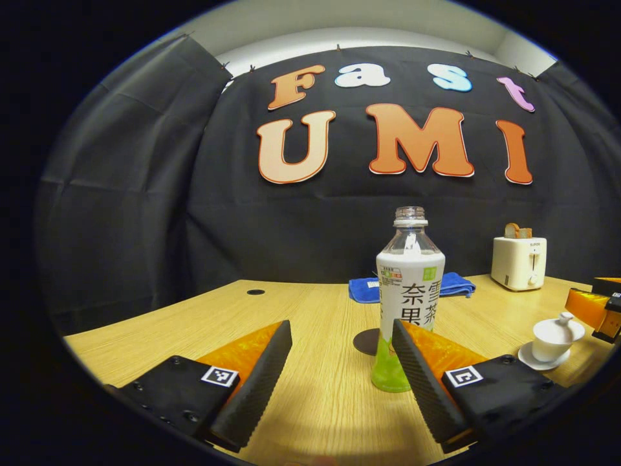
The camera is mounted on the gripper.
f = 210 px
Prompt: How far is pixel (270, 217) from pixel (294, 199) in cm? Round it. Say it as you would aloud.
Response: Ten centimetres

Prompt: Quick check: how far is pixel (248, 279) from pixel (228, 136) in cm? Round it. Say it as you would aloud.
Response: Sixty-three centimetres

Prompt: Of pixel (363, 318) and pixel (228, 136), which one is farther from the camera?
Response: Pixel (228, 136)

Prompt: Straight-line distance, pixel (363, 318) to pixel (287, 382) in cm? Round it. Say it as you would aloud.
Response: Twenty-four centimetres

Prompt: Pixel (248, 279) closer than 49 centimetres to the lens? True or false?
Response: False

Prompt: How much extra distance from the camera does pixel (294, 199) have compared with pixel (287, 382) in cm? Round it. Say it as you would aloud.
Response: Forty-five centimetres

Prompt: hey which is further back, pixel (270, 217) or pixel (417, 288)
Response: Pixel (270, 217)

